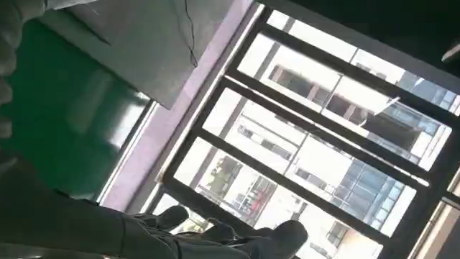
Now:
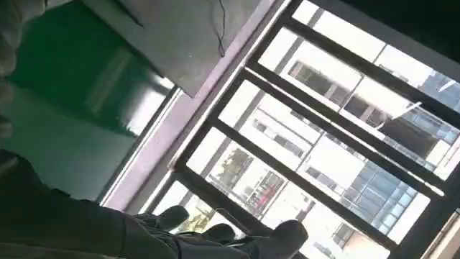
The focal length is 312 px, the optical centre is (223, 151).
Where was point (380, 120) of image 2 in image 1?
[362, 117]
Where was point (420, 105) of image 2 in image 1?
[398, 100]
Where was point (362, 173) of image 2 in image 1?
[350, 171]
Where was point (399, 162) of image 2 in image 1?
[384, 157]
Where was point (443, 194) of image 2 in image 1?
[428, 185]
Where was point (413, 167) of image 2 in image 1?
[398, 161]
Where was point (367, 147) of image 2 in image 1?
[352, 145]
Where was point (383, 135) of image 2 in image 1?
[367, 132]
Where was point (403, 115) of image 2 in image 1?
[384, 110]
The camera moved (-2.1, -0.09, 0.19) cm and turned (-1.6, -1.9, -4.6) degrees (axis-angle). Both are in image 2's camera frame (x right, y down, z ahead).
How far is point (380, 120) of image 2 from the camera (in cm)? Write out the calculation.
Same point in image 1: (362, 117)
Lens distortion: small
Corrected for the turn = (362, 117) rotated by (1.6, 1.9, 4.6) degrees = (378, 119)
Parallax in x = 378 − 380 = -2 px, too small to triangulate
Estimated depth ≈ 229.4 cm
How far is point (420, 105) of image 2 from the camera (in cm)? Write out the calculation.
Same point in image 1: (398, 100)
Lens distortion: small
Corrected for the turn = (398, 100) rotated by (1.6, 1.9, 4.6) degrees = (417, 105)
Parallax in x = 417 − 420 = -3 px, too small to triangulate
Estimated depth ≈ 223.3 cm
